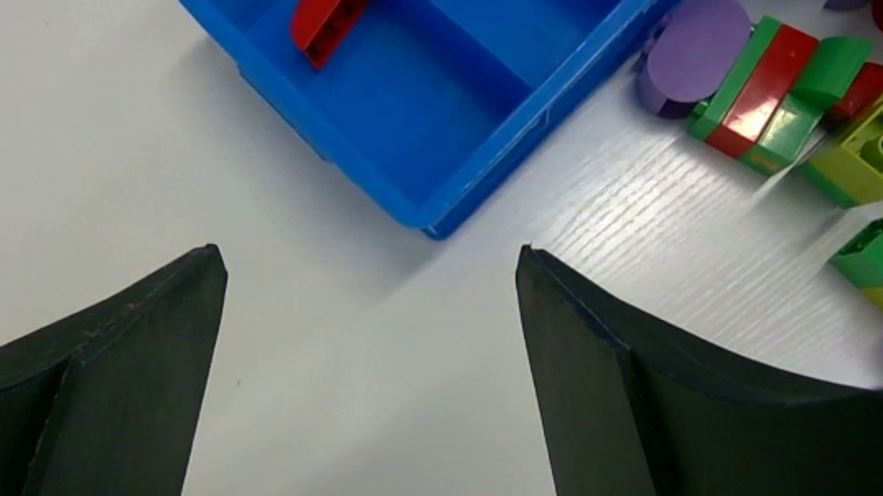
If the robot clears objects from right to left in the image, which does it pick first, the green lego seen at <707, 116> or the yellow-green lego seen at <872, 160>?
The yellow-green lego.
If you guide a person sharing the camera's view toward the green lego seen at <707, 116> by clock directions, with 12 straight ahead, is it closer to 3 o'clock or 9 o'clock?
3 o'clock.
